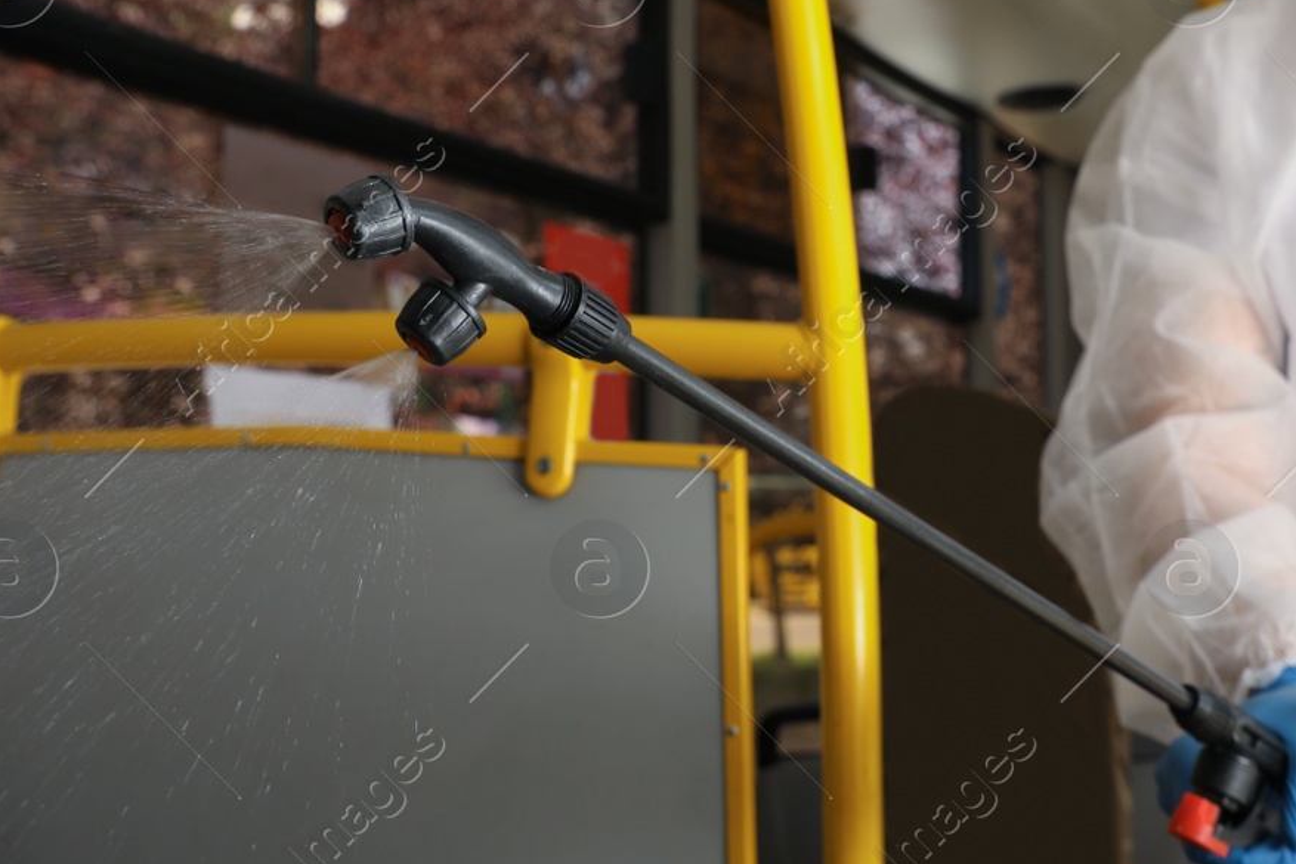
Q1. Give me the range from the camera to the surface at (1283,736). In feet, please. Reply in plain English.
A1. 4 feet, roughly.

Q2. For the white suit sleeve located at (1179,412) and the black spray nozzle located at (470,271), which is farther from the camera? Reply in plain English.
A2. That's the white suit sleeve.

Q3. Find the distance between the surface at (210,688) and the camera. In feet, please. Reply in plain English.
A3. Estimated at 5 feet.

